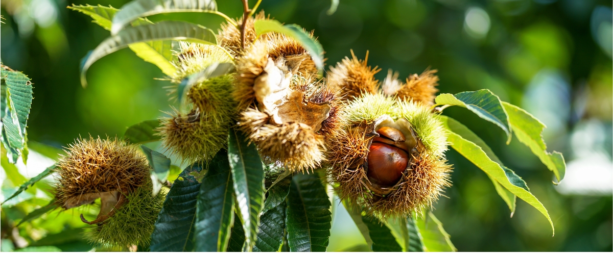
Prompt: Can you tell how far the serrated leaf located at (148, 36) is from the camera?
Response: 261 mm

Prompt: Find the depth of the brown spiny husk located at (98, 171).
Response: 313 mm

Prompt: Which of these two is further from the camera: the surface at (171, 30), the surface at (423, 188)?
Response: the surface at (423, 188)

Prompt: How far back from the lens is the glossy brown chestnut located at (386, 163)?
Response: 323 mm

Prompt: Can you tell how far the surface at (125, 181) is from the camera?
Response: 314 mm

